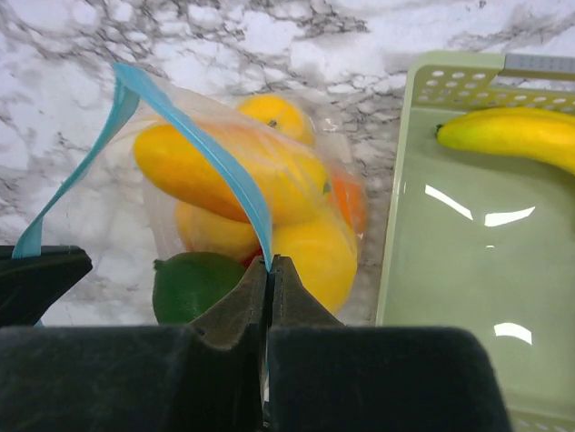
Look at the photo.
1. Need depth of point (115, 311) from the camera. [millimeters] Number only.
377
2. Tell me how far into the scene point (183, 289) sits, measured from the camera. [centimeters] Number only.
21.6
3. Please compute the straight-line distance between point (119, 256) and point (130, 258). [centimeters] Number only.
1.3
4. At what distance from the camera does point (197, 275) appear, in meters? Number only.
0.221
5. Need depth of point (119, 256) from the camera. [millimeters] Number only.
376
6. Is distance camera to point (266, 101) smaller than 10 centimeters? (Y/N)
N
